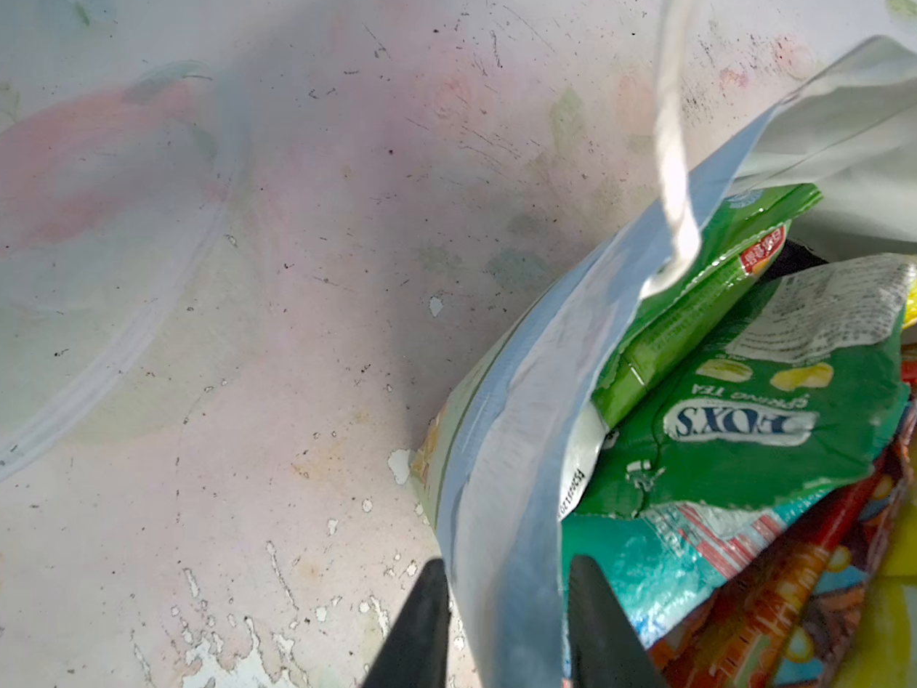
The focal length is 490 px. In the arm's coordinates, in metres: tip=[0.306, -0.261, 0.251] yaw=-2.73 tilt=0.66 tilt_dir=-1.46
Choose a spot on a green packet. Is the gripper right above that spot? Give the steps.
Green packet: pixel (769, 421)
Where the gripper would land: (509, 564)
Offset right in the image: about 0.100 m
Offset up in the image: about 0.019 m
Image right, in the arm's axes = (cos(yaw), sin(yaw)) = (cos(-2.73), sin(-2.73)) = (-0.916, -0.400)
Image up, in the arm's axes = (-sin(yaw), cos(yaw)) = (0.400, -0.916)
Move = offset right * image right + offset up * image up = 0.100 * (-0.916, -0.400) + 0.019 * (0.400, -0.916) = (-0.084, -0.057) m
New position = tip + move = (0.306, -0.261) + (-0.084, -0.057) = (0.222, -0.318) m
Length of the move = sqrt((-0.084)^2 + (-0.057)^2) = 0.102 m
Lined up (within 0.02 m)? 0.102 >= 0.02, so no
